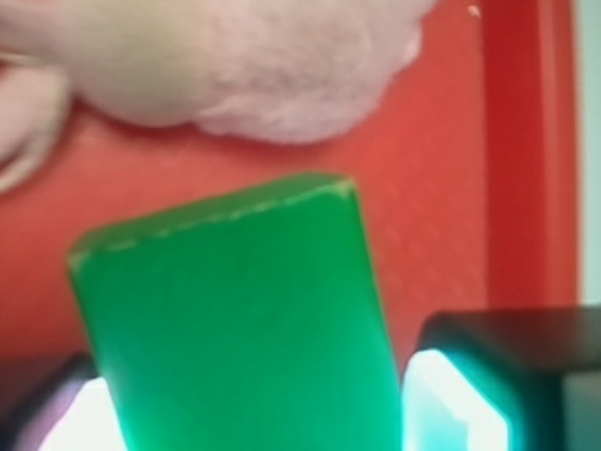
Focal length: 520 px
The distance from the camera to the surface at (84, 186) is 110 millimetres.
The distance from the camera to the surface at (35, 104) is 92 millimetres.
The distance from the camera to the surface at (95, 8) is 80 millimetres.
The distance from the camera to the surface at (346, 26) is 93 millimetres.
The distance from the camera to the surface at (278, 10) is 88 millimetres.
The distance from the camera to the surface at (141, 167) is 113 millimetres.
